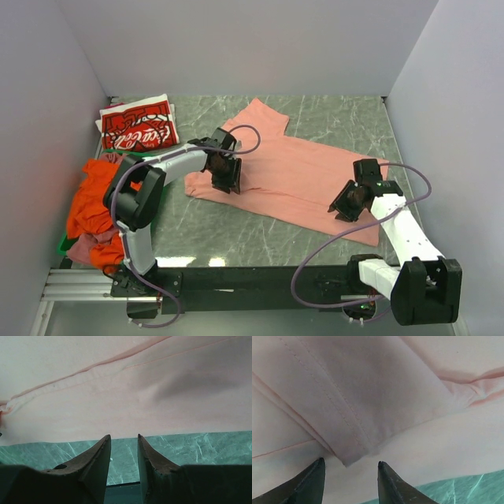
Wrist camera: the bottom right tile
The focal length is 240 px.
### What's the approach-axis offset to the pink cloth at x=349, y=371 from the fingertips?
Approximately 28 mm.

